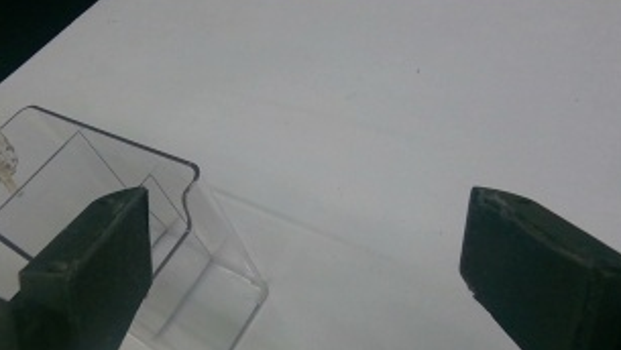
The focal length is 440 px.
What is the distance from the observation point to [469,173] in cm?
25.8

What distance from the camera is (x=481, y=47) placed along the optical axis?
32.4 centimetres

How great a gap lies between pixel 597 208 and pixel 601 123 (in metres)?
0.059

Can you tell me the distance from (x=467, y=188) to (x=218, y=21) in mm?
297

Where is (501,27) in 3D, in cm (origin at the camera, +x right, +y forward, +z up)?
(13.5, 33.2, 10.5)

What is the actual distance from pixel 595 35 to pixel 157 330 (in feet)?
1.076

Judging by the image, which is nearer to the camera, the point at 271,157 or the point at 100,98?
the point at 271,157

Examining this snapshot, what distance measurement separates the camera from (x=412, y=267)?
228 mm

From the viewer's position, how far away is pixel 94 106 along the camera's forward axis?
0.388m

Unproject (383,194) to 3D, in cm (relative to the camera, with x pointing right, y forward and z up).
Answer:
(4.1, 26.1, -1.1)

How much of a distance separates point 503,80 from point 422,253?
0.138 metres

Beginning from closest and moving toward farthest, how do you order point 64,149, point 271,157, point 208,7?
point 64,149, point 271,157, point 208,7

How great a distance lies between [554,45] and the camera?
309 millimetres

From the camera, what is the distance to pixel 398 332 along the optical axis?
210 mm

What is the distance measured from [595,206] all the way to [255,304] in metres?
0.177

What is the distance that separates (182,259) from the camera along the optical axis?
0.260 metres

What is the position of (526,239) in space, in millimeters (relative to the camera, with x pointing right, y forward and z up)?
(37, 80, -11)

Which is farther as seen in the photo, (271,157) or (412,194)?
(271,157)

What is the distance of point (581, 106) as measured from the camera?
10.71 inches

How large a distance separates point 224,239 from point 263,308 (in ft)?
0.177

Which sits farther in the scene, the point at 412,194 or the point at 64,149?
the point at 412,194

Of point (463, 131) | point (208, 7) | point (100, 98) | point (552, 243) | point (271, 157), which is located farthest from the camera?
point (208, 7)

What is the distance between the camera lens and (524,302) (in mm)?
81
